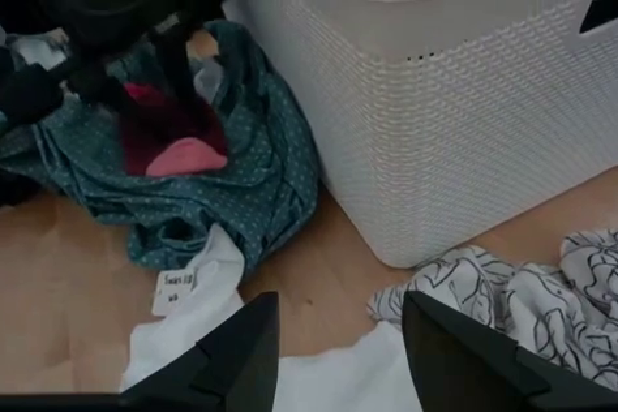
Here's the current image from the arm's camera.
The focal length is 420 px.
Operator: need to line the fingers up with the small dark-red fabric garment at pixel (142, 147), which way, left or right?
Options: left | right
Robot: left
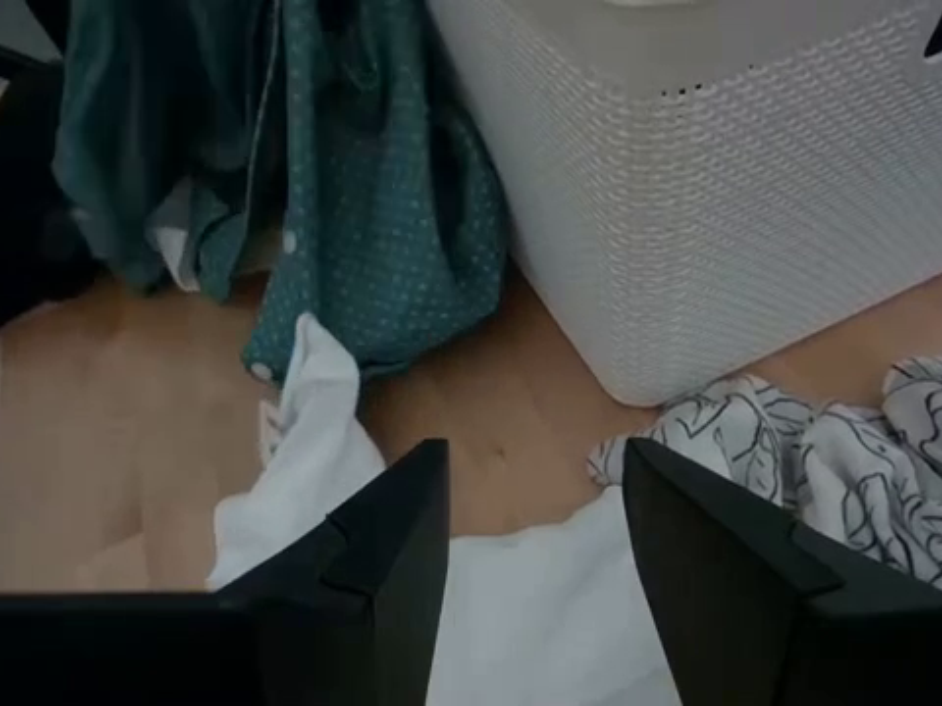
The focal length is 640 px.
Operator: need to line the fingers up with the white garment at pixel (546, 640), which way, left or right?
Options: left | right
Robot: right
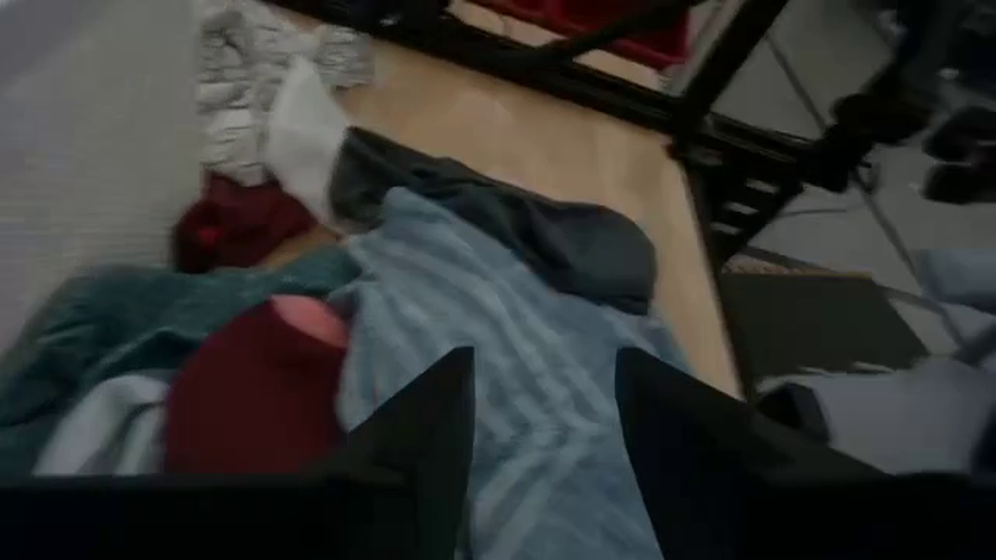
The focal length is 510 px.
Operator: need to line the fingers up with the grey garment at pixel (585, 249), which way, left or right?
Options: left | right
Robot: right
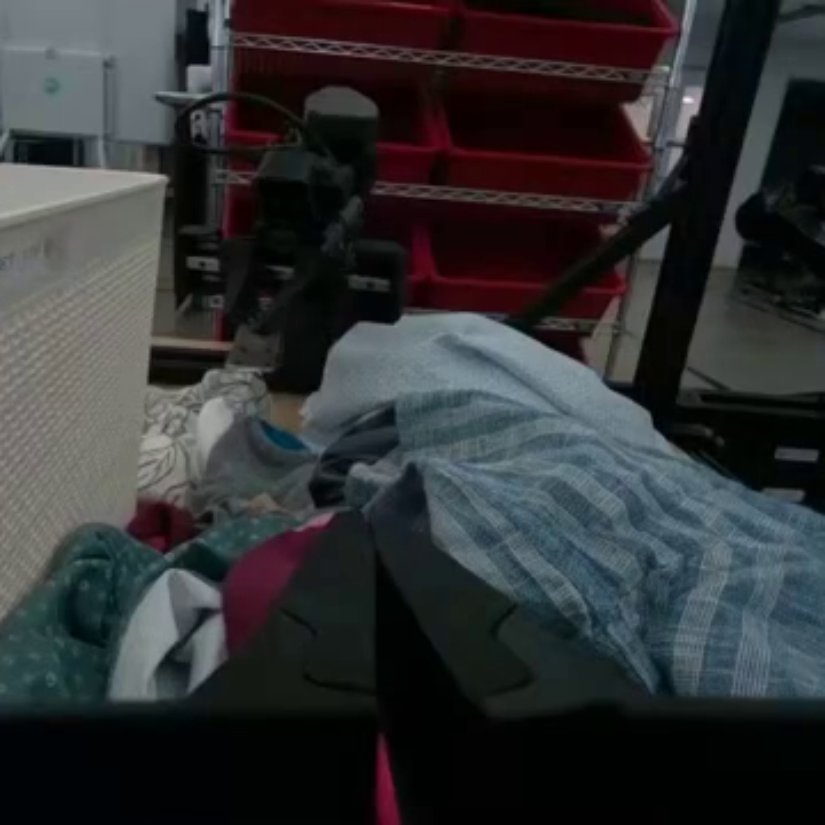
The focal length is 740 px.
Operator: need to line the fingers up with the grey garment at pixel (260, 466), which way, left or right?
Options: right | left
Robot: left
